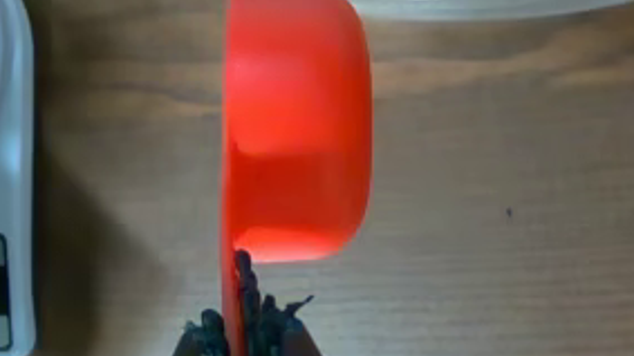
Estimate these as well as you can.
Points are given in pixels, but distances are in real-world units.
point <260, 274> to point <90, 14> straight line: 16 centimeters.
point <90, 14> distance from lens: 35 centimeters.
measured depth of point <137, 1>: 35 centimeters.
depth to point <397, 101>: 33 centimeters.
point <617, 164> distance to camera: 31 centimeters.
real distance point <617, 164> to point <455, 146>: 6 centimeters.
point <137, 1> to point <101, 339> straight line: 17 centimeters.
